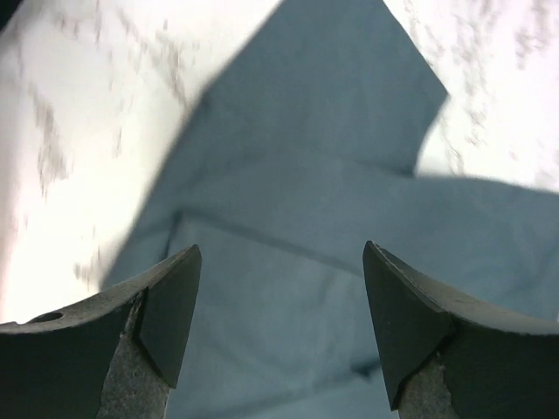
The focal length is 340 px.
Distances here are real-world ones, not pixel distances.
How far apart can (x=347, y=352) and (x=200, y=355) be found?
15.8 centimetres

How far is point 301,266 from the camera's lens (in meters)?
0.331

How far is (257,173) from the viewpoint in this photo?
30.1cm

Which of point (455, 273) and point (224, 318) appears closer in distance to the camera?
point (224, 318)

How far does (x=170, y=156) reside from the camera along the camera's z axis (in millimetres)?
271

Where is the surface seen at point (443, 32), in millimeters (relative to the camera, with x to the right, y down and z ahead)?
(172, -194, 367)

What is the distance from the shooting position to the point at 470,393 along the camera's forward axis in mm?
65

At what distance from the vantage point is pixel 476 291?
17.33 inches

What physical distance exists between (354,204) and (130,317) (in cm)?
28.7

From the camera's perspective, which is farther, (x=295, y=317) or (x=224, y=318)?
(x=295, y=317)

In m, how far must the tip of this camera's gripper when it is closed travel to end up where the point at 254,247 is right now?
0.163

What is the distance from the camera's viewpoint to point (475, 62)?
0.392 meters

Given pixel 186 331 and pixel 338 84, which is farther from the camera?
pixel 338 84

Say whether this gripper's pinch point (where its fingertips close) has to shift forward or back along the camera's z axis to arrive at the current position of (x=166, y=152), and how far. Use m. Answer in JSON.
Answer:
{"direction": "forward", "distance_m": 0.120}

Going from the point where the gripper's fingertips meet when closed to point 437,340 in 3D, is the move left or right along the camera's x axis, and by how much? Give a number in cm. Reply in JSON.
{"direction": "right", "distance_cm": 3.6}

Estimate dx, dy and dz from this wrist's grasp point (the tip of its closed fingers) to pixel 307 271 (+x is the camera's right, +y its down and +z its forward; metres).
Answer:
(0.025, 0.041, 0.185)

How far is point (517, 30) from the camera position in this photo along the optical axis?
0.413m

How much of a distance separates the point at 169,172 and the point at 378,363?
302 mm

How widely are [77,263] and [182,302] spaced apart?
0.177 m

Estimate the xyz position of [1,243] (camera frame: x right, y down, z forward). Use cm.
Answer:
(-19.5, 2.2, 23.3)

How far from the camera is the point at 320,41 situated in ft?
1.017

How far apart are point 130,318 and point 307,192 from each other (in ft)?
0.827

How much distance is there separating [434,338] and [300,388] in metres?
0.312

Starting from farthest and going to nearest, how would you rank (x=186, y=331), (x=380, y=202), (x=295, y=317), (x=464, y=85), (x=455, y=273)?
1. (x=455, y=273)
2. (x=464, y=85)
3. (x=380, y=202)
4. (x=295, y=317)
5. (x=186, y=331)

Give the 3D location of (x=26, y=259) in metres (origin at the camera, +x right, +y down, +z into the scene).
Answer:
(-0.183, 0.035, 0.240)

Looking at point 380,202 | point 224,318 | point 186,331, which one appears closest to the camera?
point 186,331

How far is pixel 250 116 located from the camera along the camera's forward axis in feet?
0.959
